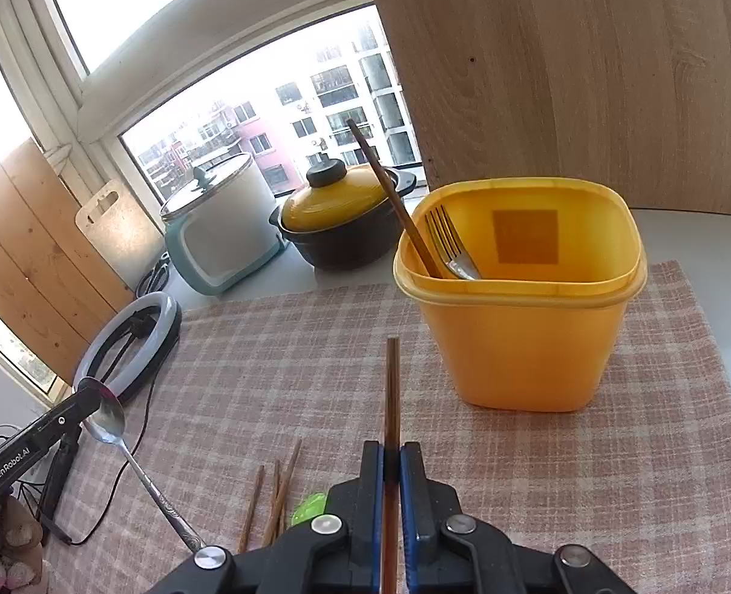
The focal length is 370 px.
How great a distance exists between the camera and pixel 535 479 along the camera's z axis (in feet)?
0.724

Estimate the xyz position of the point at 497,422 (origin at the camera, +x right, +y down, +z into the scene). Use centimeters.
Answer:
(10.3, 9.6, 26.5)

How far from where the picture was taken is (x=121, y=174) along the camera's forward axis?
659 millimetres

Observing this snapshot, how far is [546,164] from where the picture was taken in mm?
411

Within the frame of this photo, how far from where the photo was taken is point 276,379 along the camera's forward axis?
0.380 meters

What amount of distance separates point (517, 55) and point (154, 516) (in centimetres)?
64.8

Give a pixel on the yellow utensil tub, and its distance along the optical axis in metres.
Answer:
[520,326], 0.185 metres

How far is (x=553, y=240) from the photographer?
0.849 feet

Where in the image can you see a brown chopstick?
(391, 392)

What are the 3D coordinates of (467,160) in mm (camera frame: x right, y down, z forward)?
(126, -177, 442)

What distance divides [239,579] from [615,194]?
266mm

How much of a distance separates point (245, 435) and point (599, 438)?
0.320 metres

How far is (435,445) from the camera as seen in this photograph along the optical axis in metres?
0.269

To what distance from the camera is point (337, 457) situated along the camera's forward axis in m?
0.290

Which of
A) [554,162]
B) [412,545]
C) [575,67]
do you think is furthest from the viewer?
[554,162]

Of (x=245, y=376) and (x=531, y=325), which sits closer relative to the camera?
(x=531, y=325)

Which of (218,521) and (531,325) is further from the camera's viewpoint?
(218,521)

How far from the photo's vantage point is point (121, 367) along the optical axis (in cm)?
52.4

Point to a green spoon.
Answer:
(307,507)

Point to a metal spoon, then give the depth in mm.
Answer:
[106, 418], 219 mm

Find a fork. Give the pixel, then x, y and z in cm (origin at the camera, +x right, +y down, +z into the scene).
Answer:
(451, 248), at (6.3, -3.7, 27.0)

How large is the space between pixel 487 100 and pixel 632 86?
18.6 centimetres
